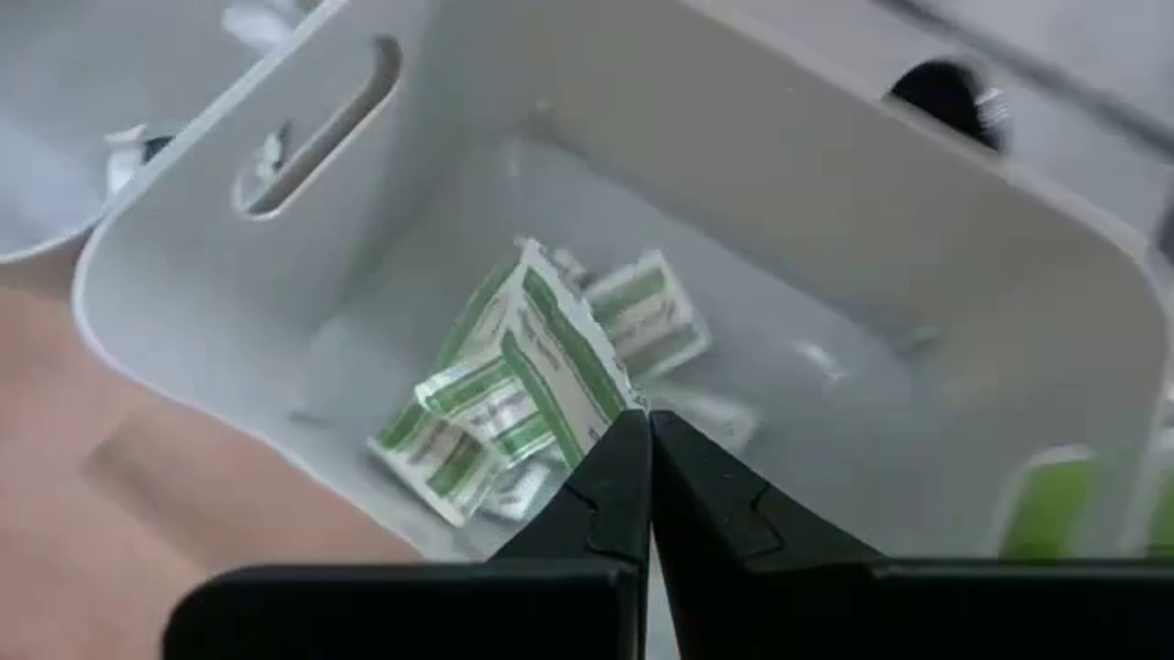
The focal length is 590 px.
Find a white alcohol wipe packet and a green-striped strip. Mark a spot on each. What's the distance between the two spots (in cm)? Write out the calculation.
White alcohol wipe packet: pixel (650, 319), depth ~ 19.0 cm
Green-striped strip: pixel (523, 367), depth ~ 17.3 cm
Gap across the image ~ 4.1 cm
Depth gap = 19.0 - 17.3 = 1.7 cm
Straight-line distance = sqrt(gap across the image**2 + depth gap**2) = sqrt(4.1**2 + 1.7**2) = 4.4 cm
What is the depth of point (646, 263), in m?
0.19
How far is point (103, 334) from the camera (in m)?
0.11
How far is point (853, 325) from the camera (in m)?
0.20
